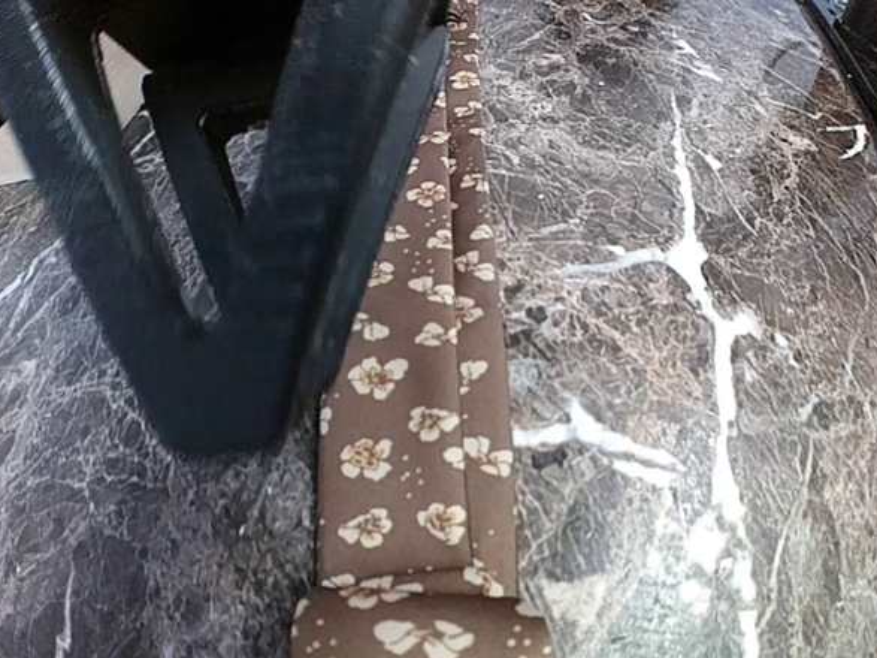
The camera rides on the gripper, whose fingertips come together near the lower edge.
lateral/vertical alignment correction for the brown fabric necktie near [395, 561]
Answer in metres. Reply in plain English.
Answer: To point right at the brown fabric necktie near [395, 561], I need to shift 0.005 m left and 0.008 m up.
